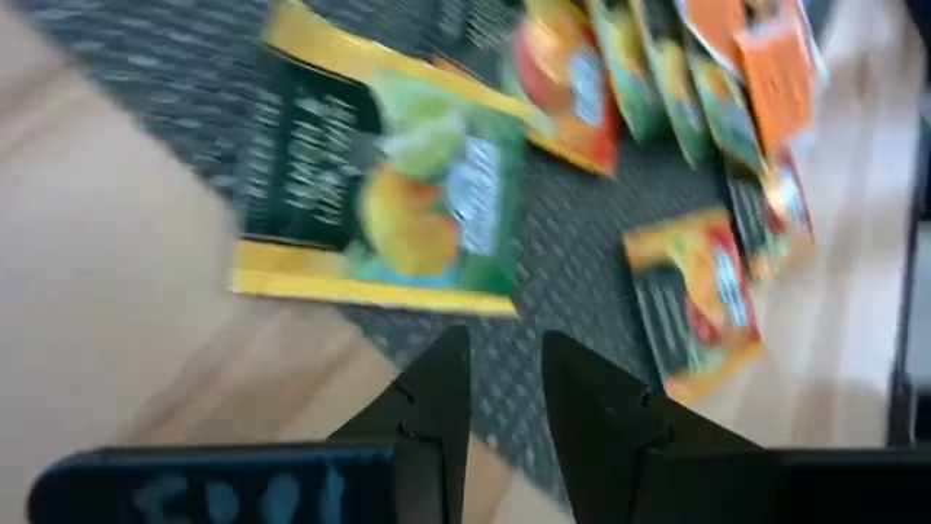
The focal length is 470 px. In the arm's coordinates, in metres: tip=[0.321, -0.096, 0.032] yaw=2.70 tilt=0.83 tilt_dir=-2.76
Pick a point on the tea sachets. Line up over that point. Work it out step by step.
Tea sachets: pixel (386, 189)
Spot straight below the gripper: (454, 352)
Error right in the picture ~ -0.026 m
Error up in the picture ~ 0.039 m
Picture right, in the arm's axes = (cos(yaw), sin(yaw)) = (cos(2.70), sin(2.70)) = (-0.904, 0.427)
Picture up, in the arm's axes = (-sin(yaw), cos(yaw)) = (-0.427, -0.904)
Move = error right * picture right + error up * picture up = -0.026 * (-0.904, 0.427) + 0.039 * (-0.427, -0.904) = (0.007, -0.046) m
New position = tip + move = (0.321, -0.096) + (0.007, -0.046) = (0.328, -0.142) m
Length of the move = sqrt(0.007**2 + (-0.046)**2) = 0.047 m
Already lined up (within 0.02 m)? 0.047 >= 0.02, so no
